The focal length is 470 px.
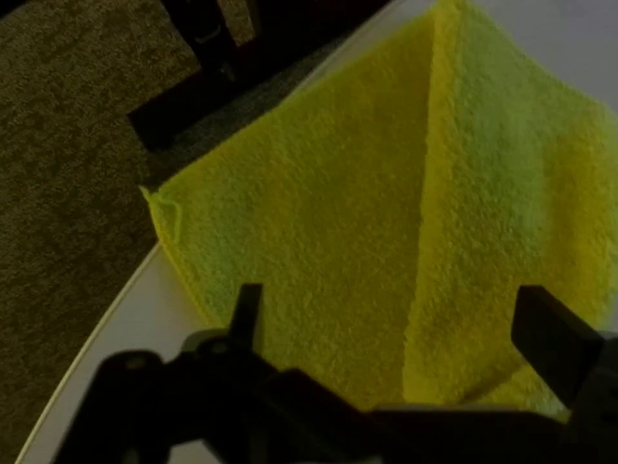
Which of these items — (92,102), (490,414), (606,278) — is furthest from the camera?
(92,102)

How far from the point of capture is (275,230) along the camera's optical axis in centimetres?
20.6

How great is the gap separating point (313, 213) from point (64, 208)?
892 millimetres

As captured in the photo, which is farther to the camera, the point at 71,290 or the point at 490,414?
the point at 71,290

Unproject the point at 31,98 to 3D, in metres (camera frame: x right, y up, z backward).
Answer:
(-0.547, 0.263, -0.926)

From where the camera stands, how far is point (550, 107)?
0.674 ft

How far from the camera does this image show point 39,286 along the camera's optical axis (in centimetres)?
96.4

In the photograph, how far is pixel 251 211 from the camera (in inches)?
8.08

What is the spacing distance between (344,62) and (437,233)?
0.276ft

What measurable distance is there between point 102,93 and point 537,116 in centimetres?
90.6

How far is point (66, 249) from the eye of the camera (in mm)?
956

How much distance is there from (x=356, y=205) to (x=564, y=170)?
0.300 ft

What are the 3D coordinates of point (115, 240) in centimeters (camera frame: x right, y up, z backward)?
(-39.4, -1.6, -95.6)

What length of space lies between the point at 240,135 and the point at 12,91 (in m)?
0.941

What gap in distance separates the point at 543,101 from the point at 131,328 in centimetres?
20.8

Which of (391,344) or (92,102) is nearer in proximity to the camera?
(391,344)

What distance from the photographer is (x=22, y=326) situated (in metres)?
0.972

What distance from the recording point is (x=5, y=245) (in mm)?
952

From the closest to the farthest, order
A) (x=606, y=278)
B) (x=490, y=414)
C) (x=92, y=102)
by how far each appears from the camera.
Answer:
1. (x=490, y=414)
2. (x=606, y=278)
3. (x=92, y=102)

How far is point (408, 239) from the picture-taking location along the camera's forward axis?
0.208 m

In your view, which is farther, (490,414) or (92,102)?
(92,102)

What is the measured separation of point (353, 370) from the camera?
0.213 meters

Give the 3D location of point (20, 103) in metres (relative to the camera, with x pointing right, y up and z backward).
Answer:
(-0.569, 0.254, -0.926)
